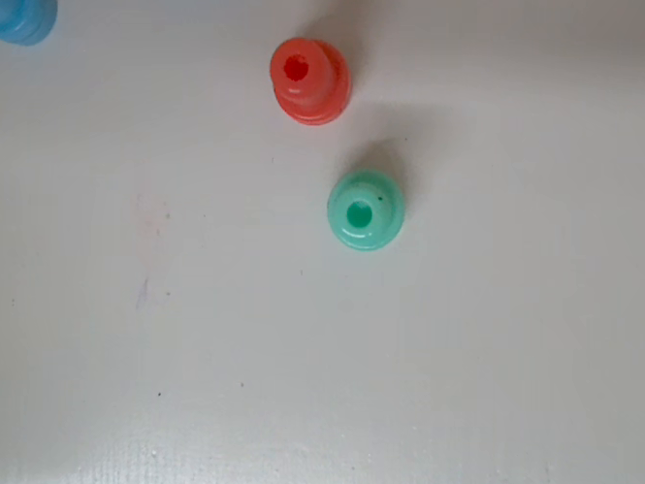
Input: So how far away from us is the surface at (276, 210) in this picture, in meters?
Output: The surface at (276, 210) appears at a camera distance of 0.239 m.
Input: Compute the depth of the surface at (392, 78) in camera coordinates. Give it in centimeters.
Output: The surface at (392, 78) has a depth from the camera of 23.1 cm.
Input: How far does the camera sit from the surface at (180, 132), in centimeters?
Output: The surface at (180, 132) appears at a camera distance of 24.1 cm.
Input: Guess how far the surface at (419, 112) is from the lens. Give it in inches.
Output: From the lens, the surface at (419, 112) is about 9.1 in away.
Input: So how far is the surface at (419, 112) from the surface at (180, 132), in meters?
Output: As the crow flies, the surface at (419, 112) to the surface at (180, 132) is 0.087 m.
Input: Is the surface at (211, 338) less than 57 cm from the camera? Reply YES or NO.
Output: YES
